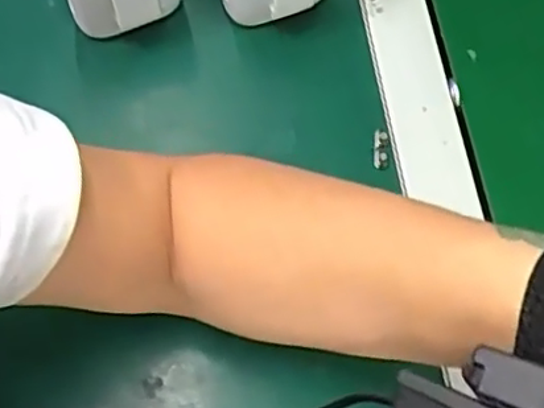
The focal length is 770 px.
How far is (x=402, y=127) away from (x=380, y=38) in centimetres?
6.6

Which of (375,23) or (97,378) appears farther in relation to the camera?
(375,23)

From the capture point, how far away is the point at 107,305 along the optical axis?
1.127ft

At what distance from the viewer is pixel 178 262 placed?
320 millimetres

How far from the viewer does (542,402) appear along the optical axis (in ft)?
0.698

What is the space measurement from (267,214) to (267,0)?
7.57 inches

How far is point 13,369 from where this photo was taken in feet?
1.292

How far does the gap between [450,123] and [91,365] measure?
0.245m

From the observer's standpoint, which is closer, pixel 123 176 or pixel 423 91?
pixel 123 176

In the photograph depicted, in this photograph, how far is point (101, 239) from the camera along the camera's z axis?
1.051ft

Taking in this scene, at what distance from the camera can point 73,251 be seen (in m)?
0.318

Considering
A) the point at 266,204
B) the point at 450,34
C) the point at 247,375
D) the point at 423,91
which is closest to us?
the point at 266,204

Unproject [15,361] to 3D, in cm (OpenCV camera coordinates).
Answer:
(-13.2, 8.0, 39.6)

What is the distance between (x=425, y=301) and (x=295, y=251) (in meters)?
0.058

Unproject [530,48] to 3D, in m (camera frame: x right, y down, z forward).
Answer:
(0.216, -0.131, 0.637)

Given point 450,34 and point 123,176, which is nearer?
point 123,176

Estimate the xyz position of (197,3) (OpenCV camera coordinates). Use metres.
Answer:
(-0.048, -0.128, 0.481)

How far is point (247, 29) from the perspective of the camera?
1.564ft

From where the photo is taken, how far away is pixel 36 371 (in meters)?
0.393

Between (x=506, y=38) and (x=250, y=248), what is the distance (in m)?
0.412

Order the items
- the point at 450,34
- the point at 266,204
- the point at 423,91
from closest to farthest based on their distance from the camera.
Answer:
the point at 266,204 < the point at 423,91 < the point at 450,34

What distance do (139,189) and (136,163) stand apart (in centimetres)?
1.4

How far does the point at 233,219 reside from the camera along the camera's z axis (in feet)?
1.023
